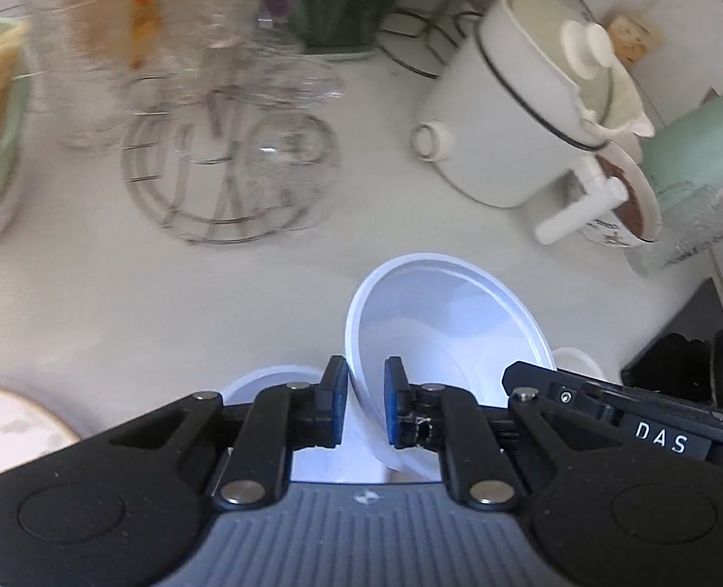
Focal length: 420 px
The distance from the camera to pixel column 665, row 260 is 48 centimeters.
Comparing how far pixel column 474, row 84 and the pale blue-white bowl at pixel column 442, row 321 are from the camera, the nearer is the pale blue-white bowl at pixel column 442, row 321.
The estimated depth of the white electric pot at pixel column 527, row 122 from the camera is 31 centimeters.
From the viewpoint, pixel column 200, row 384 is farther than pixel column 379, row 343 by approximately 7 centimeters.
